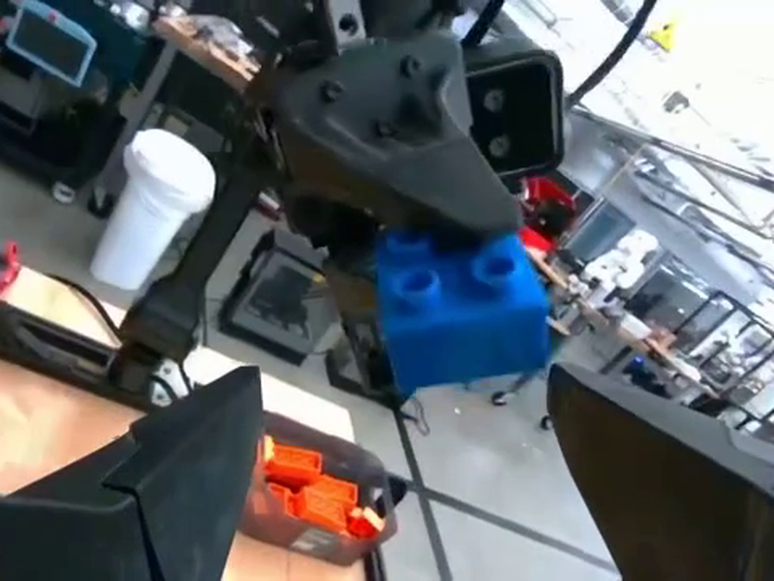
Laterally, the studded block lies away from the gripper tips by 0.010 m to the right.
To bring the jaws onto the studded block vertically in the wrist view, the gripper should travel 0.016 m up.
